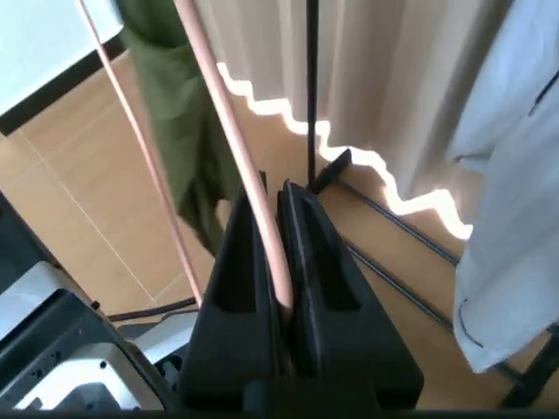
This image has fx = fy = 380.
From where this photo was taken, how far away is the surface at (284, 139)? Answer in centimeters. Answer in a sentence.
The distance between the lens and the surface at (284, 139) is 137.7 cm.
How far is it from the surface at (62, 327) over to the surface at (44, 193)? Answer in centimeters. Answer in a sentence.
The distance from the surface at (62, 327) to the surface at (44, 193) is 122.6 cm.
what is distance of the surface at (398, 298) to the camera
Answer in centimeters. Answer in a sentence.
The surface at (398, 298) lies at roughly 106.2 cm from the camera.
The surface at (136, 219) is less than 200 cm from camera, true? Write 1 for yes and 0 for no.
1
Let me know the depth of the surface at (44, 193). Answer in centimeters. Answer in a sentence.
From the viewpoint of this photo, the surface at (44, 193) is 137.2 cm away.
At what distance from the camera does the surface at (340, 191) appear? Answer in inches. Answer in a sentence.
The estimated depth of the surface at (340, 191) from the camera is 49.0 in.
